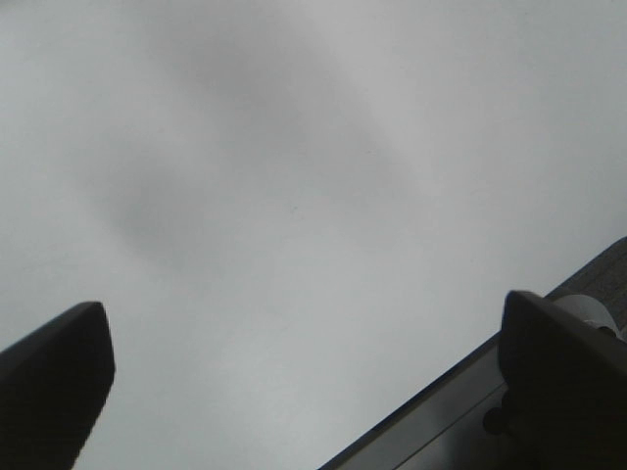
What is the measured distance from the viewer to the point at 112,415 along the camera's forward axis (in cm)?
28.0

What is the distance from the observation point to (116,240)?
269 millimetres

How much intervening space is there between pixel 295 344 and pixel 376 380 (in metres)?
0.060

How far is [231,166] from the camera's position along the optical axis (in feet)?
0.908

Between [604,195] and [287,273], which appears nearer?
[287,273]

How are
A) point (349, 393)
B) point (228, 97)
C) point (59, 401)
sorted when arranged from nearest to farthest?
1. point (59, 401)
2. point (228, 97)
3. point (349, 393)

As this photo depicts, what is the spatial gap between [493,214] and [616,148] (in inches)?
3.90

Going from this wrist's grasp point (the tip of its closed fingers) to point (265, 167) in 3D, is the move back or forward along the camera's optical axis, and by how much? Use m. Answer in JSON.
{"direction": "forward", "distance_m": 0.160}

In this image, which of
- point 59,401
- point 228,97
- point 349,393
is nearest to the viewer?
point 59,401

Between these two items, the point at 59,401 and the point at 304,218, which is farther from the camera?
the point at 304,218

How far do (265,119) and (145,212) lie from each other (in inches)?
3.35

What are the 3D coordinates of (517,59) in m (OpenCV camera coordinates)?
(0.130, -0.097, 0.307)

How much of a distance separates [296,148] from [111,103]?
0.103m

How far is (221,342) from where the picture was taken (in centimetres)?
28.8

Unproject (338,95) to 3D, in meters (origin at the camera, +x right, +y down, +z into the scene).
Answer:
(0.016, -0.070, 0.285)

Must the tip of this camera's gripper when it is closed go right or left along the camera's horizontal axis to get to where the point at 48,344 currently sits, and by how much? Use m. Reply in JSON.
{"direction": "left", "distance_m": 0.051}

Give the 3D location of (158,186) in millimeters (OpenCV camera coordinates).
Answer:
(-85, -15, 270)

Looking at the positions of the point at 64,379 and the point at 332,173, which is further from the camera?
the point at 332,173

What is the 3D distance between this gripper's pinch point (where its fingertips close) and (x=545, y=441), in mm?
55

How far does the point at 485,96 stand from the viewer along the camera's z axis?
0.305 m

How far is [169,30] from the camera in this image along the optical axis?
10.31 inches

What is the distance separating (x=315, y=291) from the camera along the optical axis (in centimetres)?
29.6

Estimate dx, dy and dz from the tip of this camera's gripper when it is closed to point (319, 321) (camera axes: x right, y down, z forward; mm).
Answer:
(5, 35, 178)

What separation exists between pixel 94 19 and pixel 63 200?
3.80 inches

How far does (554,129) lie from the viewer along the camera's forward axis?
31.8cm

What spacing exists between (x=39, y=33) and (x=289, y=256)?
0.580 feet

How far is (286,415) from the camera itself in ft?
0.987
